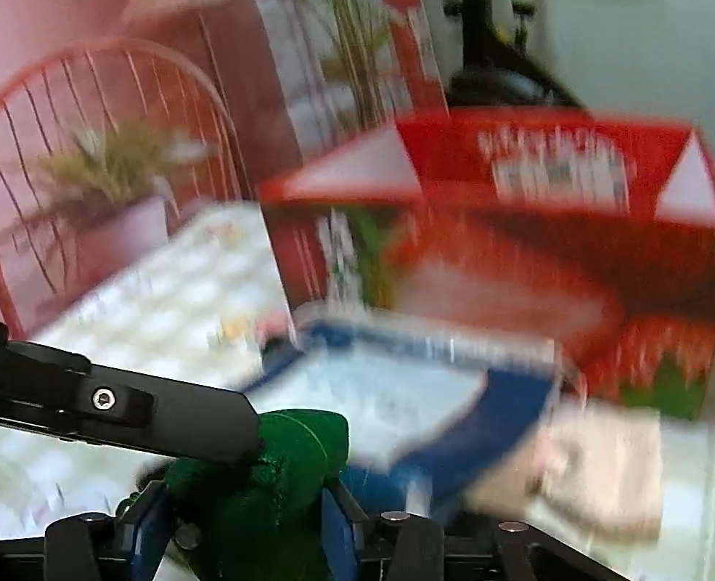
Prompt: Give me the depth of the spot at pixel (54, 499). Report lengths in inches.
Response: ~12.3 in

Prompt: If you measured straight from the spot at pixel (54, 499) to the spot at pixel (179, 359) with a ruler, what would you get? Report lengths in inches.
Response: ~6.7 in

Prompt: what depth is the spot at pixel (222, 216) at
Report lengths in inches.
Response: ~30.2 in

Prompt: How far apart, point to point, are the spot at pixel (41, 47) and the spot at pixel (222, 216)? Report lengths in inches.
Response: ~14.2 in

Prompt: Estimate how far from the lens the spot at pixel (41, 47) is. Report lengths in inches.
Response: ~22.6 in

